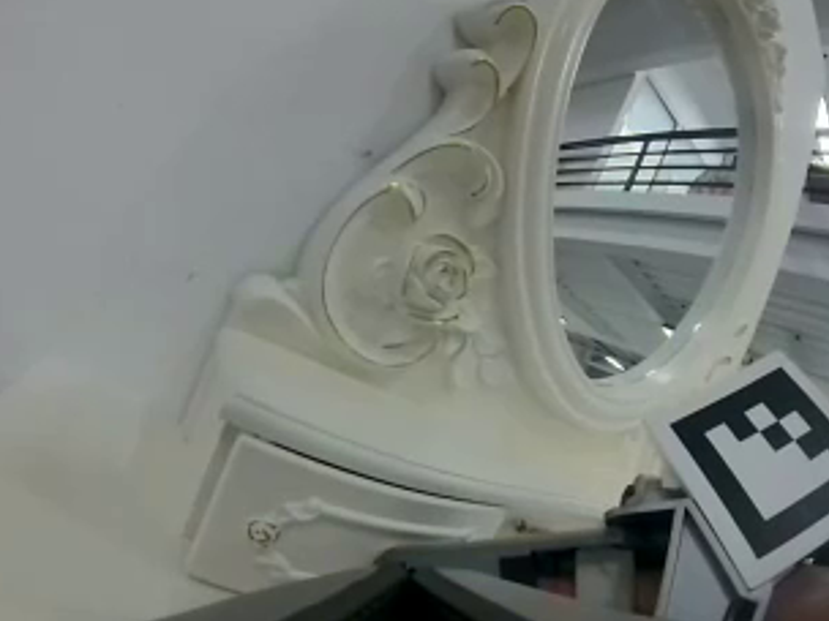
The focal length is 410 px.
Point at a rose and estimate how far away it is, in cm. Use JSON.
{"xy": [440, 268], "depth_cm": 29.3}
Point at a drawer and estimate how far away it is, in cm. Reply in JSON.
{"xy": [282, 518], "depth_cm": 18.9}
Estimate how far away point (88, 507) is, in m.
0.27
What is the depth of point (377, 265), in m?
0.29
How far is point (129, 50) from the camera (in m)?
0.20
